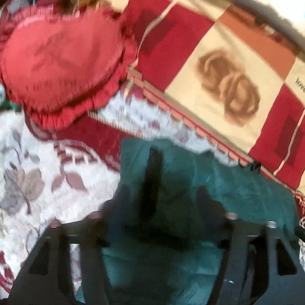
**At what distance from the camera does the red frilled round cushion at pixel (61, 61) appear? Roughly is fine. Use a full sentence.**
In this image, the depth of the red frilled round cushion at pixel (61, 61) is roughly 9 inches.

**What's the camera's distance to the surface at (206, 217)? Roughly is fine. Use a full sentence.**
From the viewpoint of this photo, the surface at (206, 217) is 3 inches away.

**farther from camera: the surface at (148, 110) or the dark strip at pixel (152, 178)? Use a full sentence.**
Measured from the camera, the farther of the surface at (148, 110) and the dark strip at pixel (152, 178) is the surface at (148, 110).

